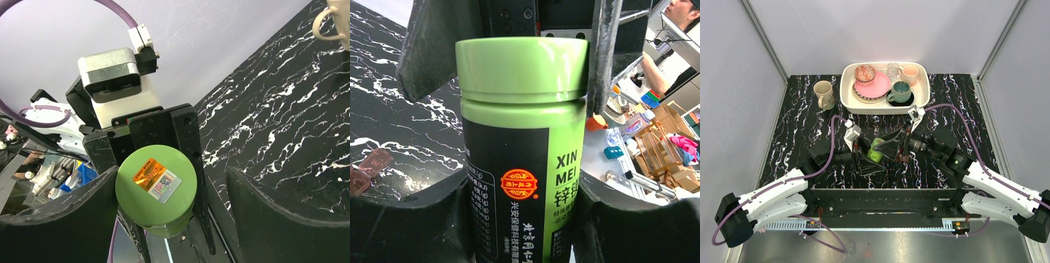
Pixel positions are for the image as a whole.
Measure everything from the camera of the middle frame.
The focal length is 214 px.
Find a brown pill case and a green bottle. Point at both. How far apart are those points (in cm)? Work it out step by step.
Brown pill case: pixel (372, 164), depth ≈ 30.8 cm
Green bottle: pixel (522, 136), depth ≈ 6.9 cm
Offset in the image plane ≈ 22.8 cm
Depth offset = 30.8 - 6.9 = 23.9 cm
Distance = √(offset in the image plane² + depth offset²) = √(22.8² + 23.9²) = 33.0 cm
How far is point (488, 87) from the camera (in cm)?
6.7
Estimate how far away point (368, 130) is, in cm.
36.4
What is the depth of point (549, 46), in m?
0.060
